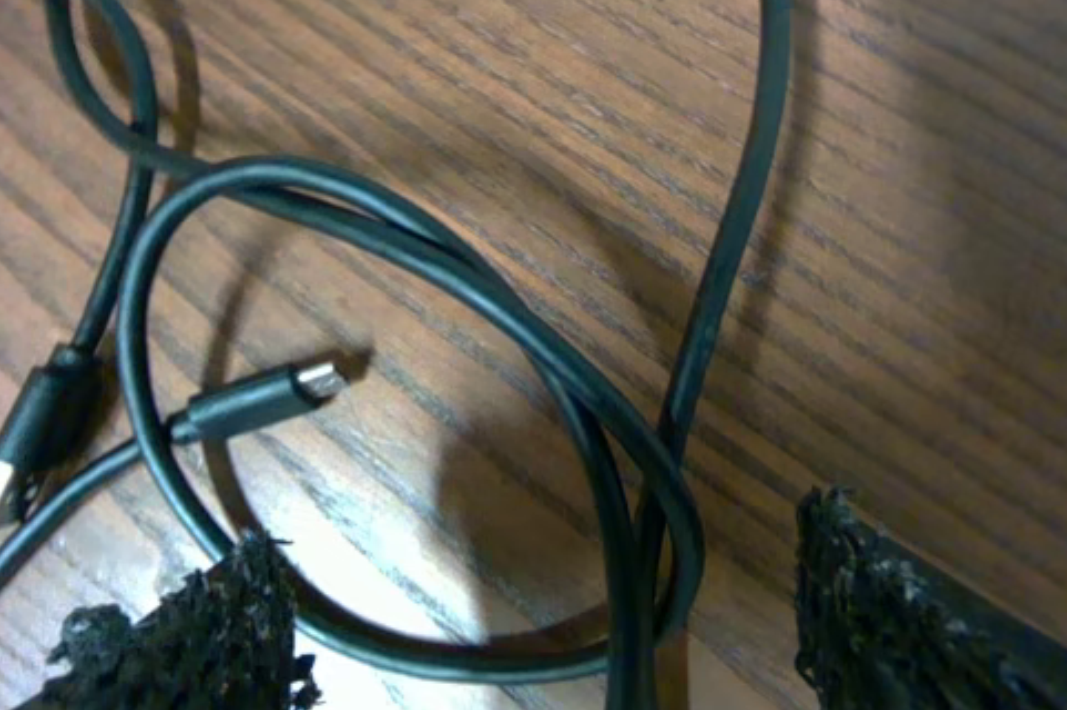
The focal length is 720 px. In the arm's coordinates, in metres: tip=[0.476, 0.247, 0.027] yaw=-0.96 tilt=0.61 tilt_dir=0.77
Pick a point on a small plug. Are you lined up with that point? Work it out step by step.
Small plug: pixel (43, 435)
Going straight down, the gripper lands at: (539, 564)
Gap right in the picture ≈ -0.090 m
Gap up in the picture ≈ 0.021 m
Picture right, in the arm's axes = (cos(yaw), sin(yaw)) = (cos(-0.96), sin(-0.96)) = (0.574, -0.819)
Picture up, in the arm's axes = (-sin(yaw), cos(yaw)) = (0.819, 0.574)
Move = gap right × picture right + gap up × picture up = -0.090 × (0.574, -0.819) + 0.021 × (0.819, 0.574) = (-0.034, 0.086) m
New position = tip + move = (0.476, 0.247) + (-0.034, 0.086) = (0.442, 0.333) m
Distance to move = √((-0.034)² + 0.086²) = 0.092 m
Lined up (within 0.02 m)? 0.092 ≥ 0.02, so no
